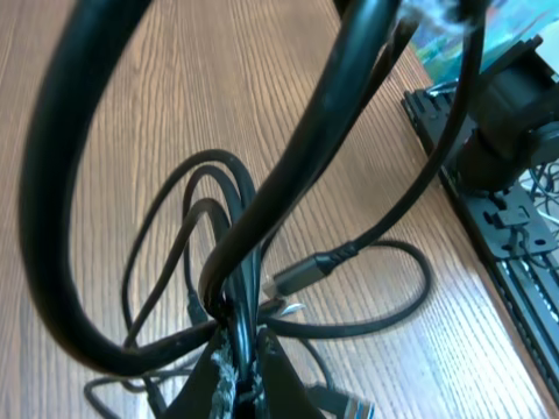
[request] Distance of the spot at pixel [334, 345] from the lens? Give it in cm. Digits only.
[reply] 36.8
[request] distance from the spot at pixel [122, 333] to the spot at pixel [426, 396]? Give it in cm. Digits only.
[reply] 29.3
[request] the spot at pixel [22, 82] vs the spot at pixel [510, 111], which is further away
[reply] spot at pixel [22, 82]
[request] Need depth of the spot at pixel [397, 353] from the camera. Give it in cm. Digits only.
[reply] 36.6
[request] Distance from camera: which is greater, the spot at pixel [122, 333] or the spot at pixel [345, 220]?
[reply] spot at pixel [345, 220]
